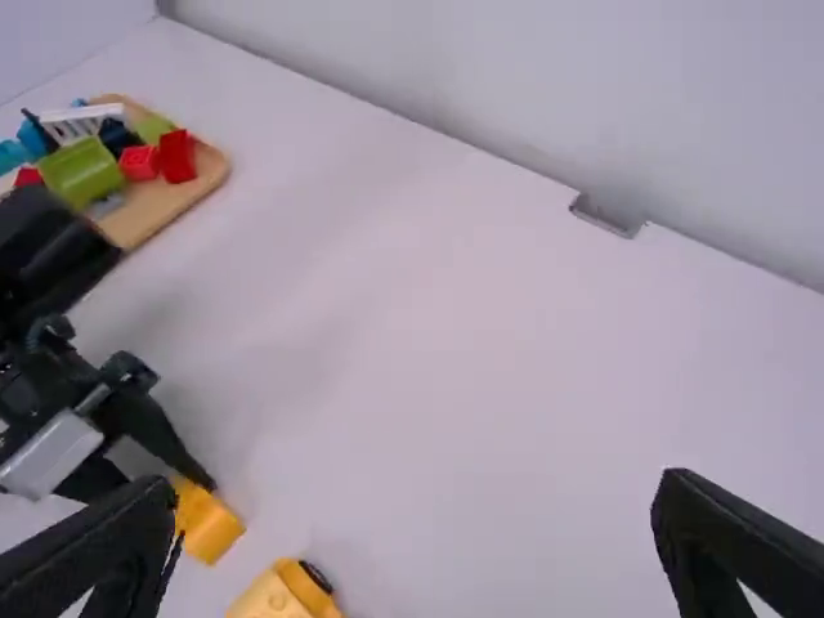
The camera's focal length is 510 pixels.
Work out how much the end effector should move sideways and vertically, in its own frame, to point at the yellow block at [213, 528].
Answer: Left by 13.0 centimeters, down by 19.2 centimeters
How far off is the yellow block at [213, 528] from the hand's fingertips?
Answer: About 28.1 centimeters
